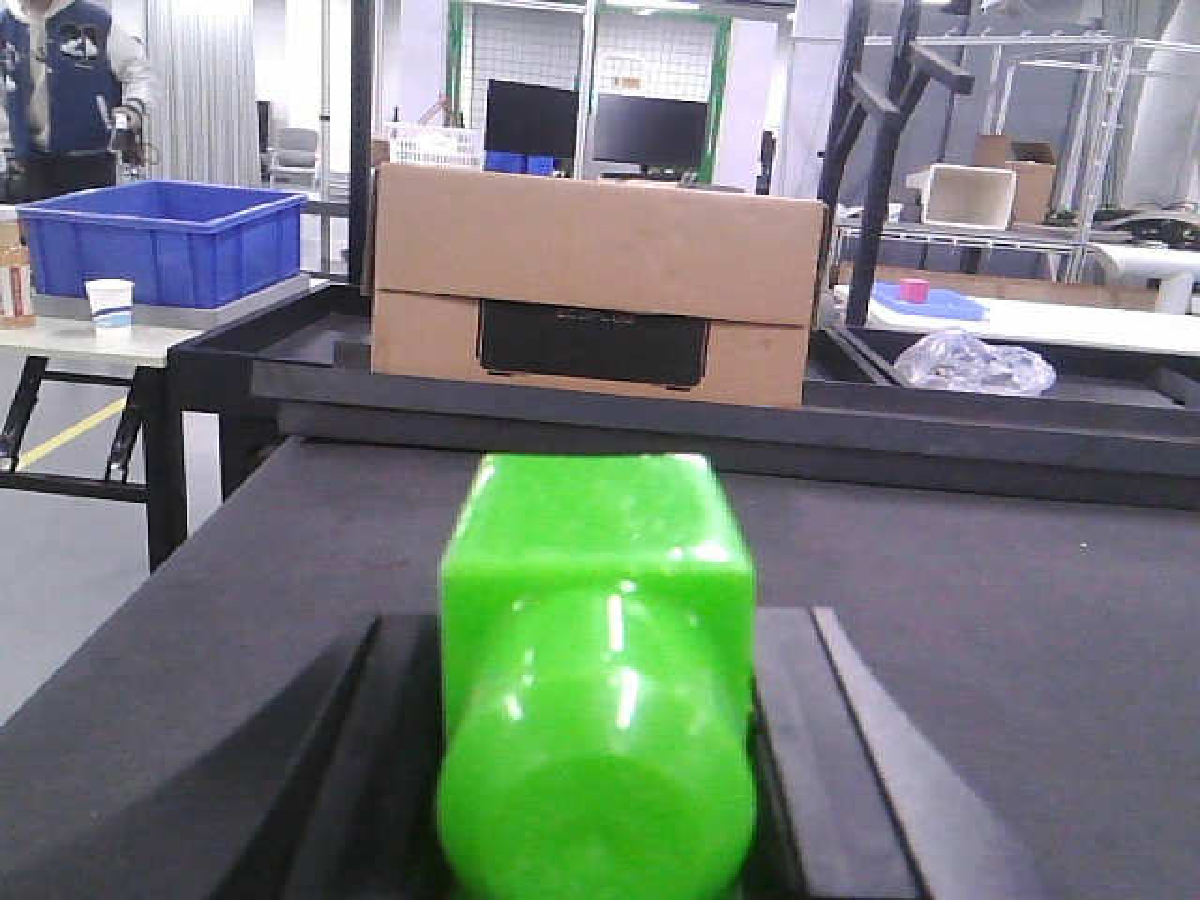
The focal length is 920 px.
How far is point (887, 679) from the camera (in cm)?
62.5
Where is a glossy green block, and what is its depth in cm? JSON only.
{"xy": [597, 657], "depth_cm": 8.2}
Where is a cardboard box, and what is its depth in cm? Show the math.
Location: (597, 282)
Edge pixels: (374, 268), (811, 304)
Apparent span = sqrt((811 - 374)**2 + (304 - 268)**2) = 438 px
Real span ~ 44.4 cm
Depth = focal length * real span / apparent span = 920 * 44.4 / 438 = 93.3 cm
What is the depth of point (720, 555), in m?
0.091
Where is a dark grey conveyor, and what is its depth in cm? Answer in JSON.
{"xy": [975, 600], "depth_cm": 75.2}
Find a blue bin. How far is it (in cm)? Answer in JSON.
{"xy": [160, 242], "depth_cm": 142.5}
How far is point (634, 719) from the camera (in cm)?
7.9
